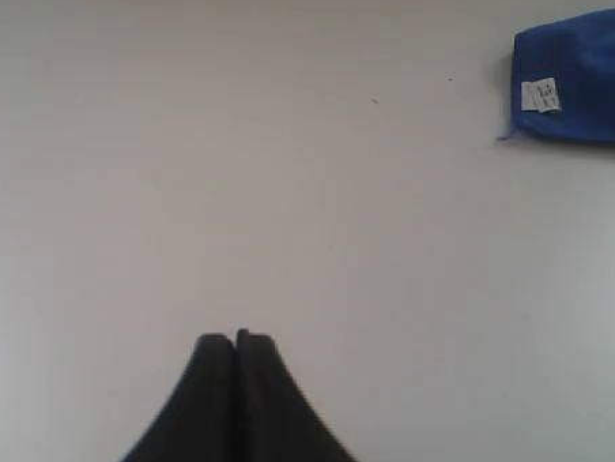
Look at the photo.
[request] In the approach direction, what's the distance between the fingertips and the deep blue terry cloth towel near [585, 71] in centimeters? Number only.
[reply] 27.7
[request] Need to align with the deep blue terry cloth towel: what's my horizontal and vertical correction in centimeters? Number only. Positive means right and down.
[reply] (19.9, -0.9)
